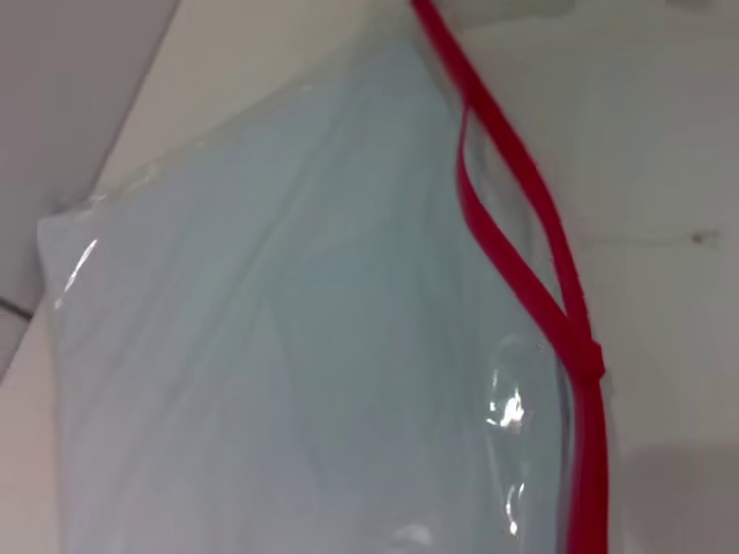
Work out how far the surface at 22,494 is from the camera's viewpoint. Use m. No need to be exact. 0.32m
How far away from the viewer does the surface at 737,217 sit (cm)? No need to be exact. 24cm
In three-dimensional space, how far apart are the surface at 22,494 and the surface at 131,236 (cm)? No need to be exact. 14cm
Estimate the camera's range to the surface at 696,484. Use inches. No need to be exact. 8in
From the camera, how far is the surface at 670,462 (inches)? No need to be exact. 8in
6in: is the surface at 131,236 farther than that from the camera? yes
